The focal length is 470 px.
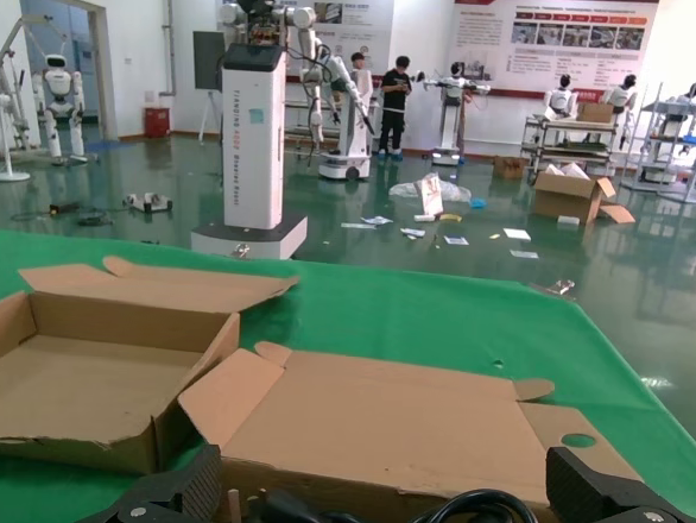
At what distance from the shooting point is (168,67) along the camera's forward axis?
7.091 m

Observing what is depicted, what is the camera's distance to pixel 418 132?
690.8 cm

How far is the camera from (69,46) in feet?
19.737

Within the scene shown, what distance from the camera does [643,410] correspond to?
1.494ft

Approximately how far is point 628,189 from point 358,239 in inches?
184.46

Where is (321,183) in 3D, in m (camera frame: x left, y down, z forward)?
(0.310, -0.903, 5.422)

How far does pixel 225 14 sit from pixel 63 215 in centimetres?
236.1

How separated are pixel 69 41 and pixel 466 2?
534.4 centimetres

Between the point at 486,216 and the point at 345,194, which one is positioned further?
the point at 345,194

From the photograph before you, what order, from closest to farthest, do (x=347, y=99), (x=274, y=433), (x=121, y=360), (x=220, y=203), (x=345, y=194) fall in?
1. (x=274, y=433)
2. (x=121, y=360)
3. (x=220, y=203)
4. (x=345, y=194)
5. (x=347, y=99)

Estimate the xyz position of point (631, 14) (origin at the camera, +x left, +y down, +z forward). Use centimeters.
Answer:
(-385.8, -335.8, 628.1)

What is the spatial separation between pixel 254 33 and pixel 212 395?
8.077 ft

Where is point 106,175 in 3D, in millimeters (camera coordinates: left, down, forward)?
(2736, -976, 5242)

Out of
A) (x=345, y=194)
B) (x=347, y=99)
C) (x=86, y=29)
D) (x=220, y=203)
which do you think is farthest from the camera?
(x=86, y=29)

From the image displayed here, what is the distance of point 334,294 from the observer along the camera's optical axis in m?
0.675

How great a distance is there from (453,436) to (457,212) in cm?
439.9

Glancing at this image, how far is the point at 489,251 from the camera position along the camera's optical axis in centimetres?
357.2

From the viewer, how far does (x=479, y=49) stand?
660.1cm

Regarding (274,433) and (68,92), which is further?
(68,92)

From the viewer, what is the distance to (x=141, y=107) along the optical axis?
6826mm

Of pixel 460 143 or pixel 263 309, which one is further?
pixel 460 143

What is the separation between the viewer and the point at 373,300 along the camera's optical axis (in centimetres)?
66.4

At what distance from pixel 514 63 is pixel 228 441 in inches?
290.23
